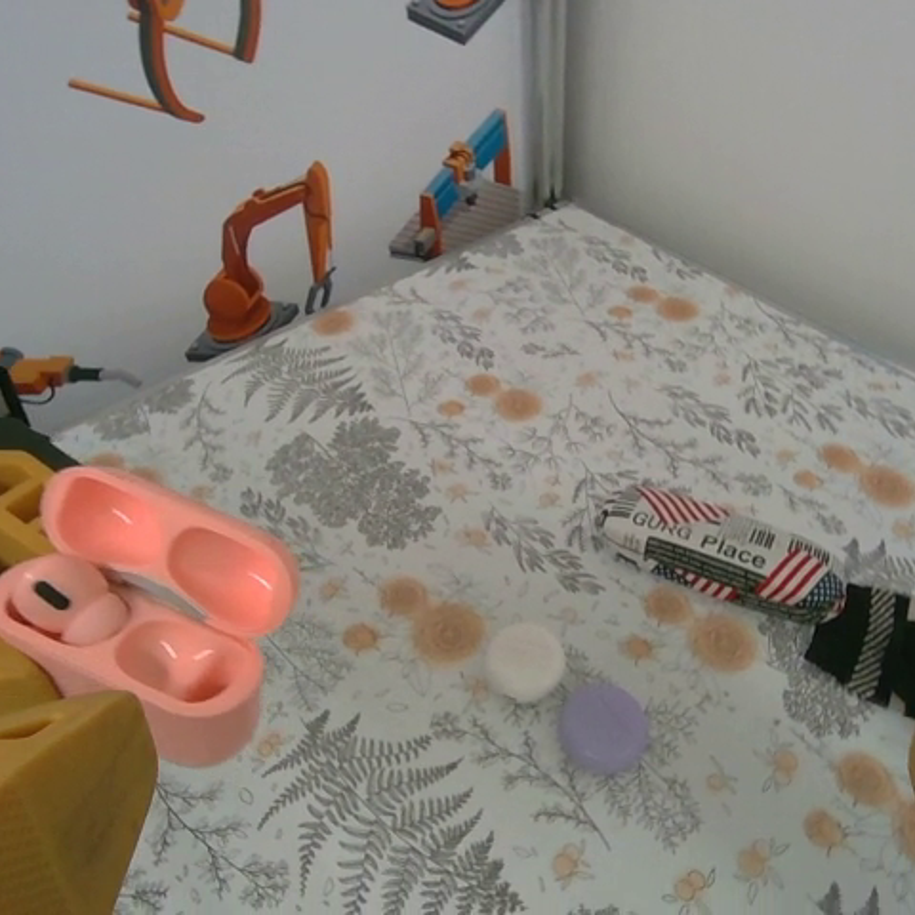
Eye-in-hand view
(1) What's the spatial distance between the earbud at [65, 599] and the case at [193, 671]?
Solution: 0.030 metres
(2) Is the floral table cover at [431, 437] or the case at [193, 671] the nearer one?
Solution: the case
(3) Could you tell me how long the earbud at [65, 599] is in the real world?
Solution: 0.023 metres
